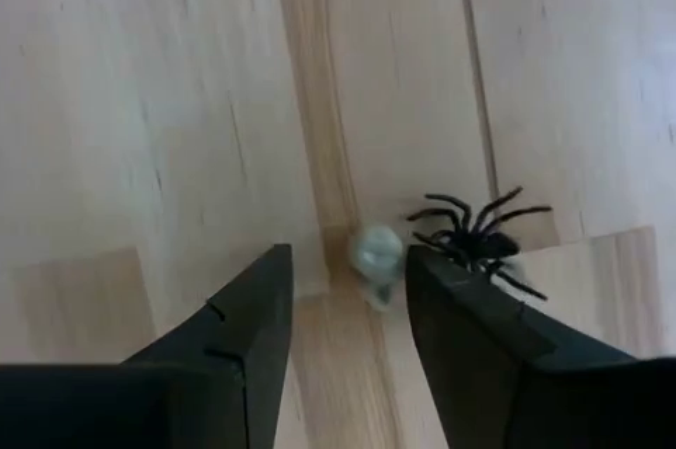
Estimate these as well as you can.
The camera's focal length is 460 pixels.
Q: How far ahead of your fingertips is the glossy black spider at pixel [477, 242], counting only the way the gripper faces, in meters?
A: 0.006 m
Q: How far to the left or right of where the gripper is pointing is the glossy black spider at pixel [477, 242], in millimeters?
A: right: 29 mm
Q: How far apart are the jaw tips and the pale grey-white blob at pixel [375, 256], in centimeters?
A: 0.6 cm
